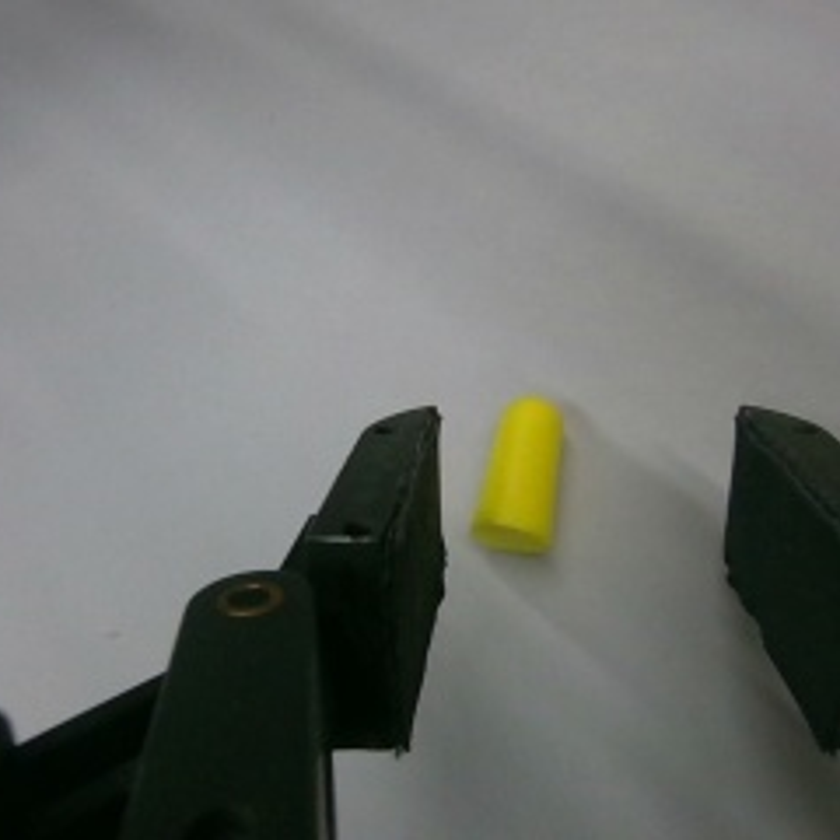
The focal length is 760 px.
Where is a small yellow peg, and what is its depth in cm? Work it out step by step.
Position in the image: (519, 477)
Endpoints: (511, 550), (527, 396)
Apparent size = √((527 − 511)² + (550 − 396)²) = 155 px
Physical size ≈ 2.5 cm
Depth = focal length × physical size ÷ apparent size = 760 × 2.5 ÷ 155 = 12.3 cm
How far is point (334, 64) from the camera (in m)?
0.179
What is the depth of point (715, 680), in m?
0.110
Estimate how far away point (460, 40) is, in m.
0.176
